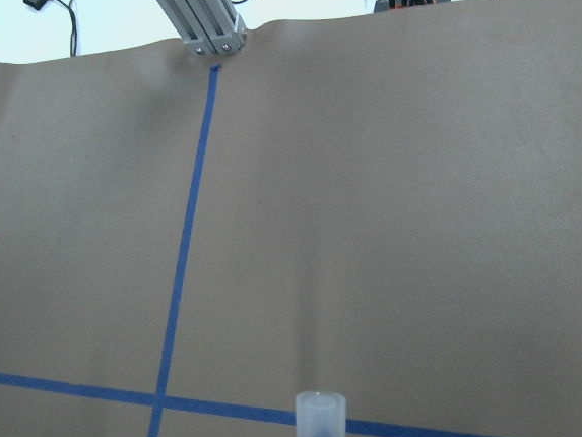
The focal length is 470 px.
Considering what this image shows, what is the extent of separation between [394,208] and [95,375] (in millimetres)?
318

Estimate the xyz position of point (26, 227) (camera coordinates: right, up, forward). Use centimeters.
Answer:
(-30.5, -1.0, 53.4)

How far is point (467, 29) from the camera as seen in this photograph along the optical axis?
462mm

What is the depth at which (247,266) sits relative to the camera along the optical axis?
435mm

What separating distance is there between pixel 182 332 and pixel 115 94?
319 millimetres

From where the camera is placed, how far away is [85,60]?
2.012ft

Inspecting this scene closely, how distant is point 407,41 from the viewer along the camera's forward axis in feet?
1.57

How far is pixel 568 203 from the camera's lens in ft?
1.24

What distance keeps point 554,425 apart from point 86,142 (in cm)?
53.8

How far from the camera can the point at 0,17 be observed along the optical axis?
90.6 cm

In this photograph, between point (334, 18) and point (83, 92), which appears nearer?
point (334, 18)

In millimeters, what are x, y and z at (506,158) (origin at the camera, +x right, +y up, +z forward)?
(184, 52, 404)

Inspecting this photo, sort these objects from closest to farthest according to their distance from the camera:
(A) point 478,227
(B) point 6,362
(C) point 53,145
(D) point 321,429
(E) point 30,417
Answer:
(D) point 321,429, (A) point 478,227, (E) point 30,417, (B) point 6,362, (C) point 53,145

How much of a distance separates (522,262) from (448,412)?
12.8cm

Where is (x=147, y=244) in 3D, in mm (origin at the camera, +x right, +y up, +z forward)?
(-147, -27, 477)

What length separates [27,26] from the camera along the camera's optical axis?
0.87m

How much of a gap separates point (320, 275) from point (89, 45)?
63.8 centimetres

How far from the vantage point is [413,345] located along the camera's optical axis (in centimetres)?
36.9

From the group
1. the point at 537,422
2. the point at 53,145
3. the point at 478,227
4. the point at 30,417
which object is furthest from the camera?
the point at 53,145

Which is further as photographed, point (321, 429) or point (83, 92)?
point (83, 92)

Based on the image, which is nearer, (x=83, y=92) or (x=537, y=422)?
(x=537, y=422)

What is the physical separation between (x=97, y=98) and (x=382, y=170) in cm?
37.3

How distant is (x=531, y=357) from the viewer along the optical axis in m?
0.34
